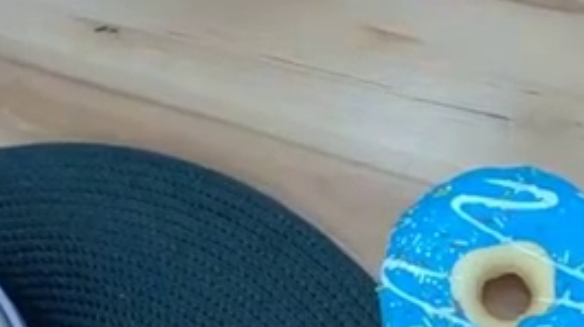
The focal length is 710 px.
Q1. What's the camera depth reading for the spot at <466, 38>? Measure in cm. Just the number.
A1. 26.9

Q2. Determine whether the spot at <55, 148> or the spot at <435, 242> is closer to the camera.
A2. spot at <435, 242>

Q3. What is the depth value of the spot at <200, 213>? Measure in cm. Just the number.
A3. 27.8

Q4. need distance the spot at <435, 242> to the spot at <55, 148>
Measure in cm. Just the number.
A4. 16.6

